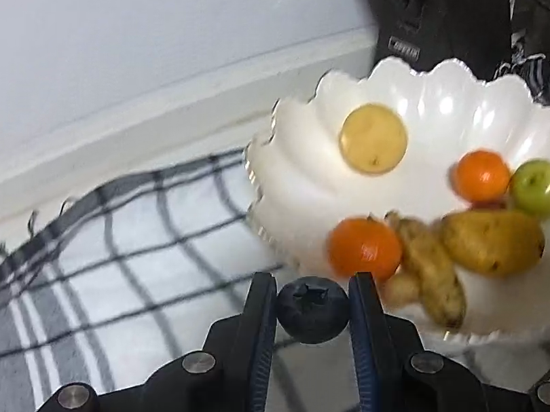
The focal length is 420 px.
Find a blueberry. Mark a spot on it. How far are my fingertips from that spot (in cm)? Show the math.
Where the fingertips would meet: at (310, 287), depth ≈ 13.1 cm
Blueberry: at (312, 310), depth ≈ 11.3 cm
Forward = object depth − fingertip depth = 11.3 − 13.1 = -1.8 cm
Right of the fingertips ≈ 0.0 cm
Down from the fingertips ≈ 0.2 cm
Straight-line distance = √(forward² + right² + down²) = √((-1.8)² + 0.0² + 0.2²) = 1.8 cm
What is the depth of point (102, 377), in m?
0.232
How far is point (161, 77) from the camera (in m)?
0.384
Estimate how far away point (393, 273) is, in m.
0.257
